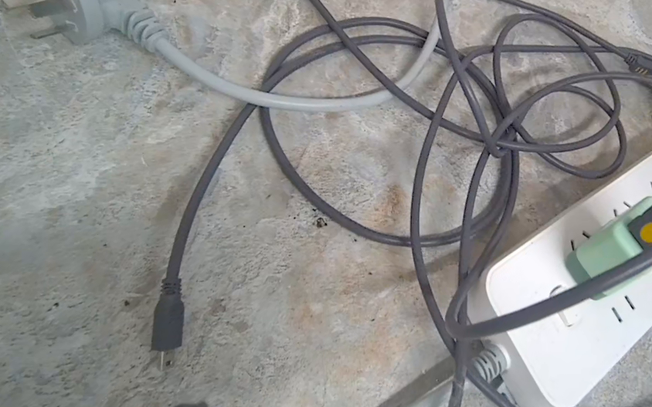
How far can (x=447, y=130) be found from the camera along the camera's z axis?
1.010 feet

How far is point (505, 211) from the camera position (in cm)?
29.0

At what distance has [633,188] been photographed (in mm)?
284

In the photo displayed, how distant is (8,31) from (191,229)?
0.126 metres

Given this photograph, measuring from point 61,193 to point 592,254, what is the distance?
24.4 cm

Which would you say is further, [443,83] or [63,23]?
[443,83]

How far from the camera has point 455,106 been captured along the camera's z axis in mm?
317

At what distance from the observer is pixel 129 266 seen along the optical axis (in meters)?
0.251

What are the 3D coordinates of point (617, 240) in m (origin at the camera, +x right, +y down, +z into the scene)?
(0.137, 0.018, 0.224)

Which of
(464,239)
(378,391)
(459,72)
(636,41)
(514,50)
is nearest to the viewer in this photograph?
(378,391)

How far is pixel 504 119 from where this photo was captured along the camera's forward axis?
0.309 metres

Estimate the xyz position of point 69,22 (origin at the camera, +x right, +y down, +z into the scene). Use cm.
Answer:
(-11.9, -8.5, 27.7)

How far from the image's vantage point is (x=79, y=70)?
0.911 feet

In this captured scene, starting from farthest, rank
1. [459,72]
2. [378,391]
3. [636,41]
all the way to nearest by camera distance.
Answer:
[636,41]
[459,72]
[378,391]

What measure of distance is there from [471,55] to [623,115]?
131mm

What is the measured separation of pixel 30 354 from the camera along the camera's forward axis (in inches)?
9.26

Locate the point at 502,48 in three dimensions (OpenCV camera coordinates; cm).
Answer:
(12.3, -10.1, 33.6)

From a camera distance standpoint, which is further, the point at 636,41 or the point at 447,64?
the point at 636,41

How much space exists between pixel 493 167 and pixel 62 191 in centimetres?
21.8

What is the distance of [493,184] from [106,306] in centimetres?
20.0

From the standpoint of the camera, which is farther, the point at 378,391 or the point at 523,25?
the point at 523,25

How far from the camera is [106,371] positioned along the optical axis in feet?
0.779

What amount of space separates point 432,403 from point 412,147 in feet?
0.413
